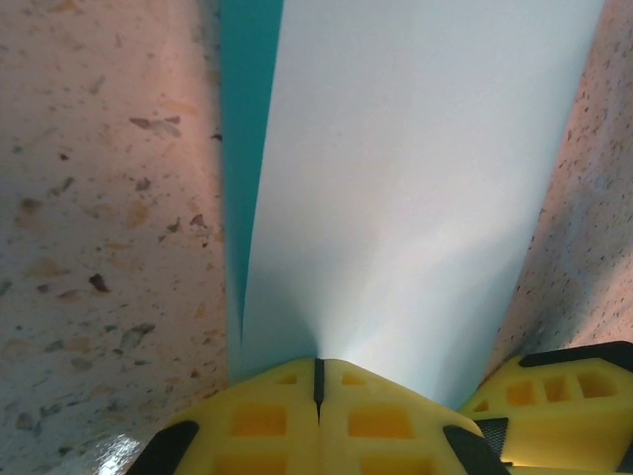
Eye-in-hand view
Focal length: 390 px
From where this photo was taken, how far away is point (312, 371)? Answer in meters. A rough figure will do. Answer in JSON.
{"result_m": 0.08}
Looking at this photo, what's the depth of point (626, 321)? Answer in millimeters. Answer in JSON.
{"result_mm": 224}
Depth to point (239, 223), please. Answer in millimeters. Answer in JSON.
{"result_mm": 69}
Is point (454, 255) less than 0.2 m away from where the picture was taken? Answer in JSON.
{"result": true}
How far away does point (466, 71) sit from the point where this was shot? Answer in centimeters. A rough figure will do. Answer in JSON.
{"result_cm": 9}
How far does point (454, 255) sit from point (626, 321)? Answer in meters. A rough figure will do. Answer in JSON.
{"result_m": 0.19}
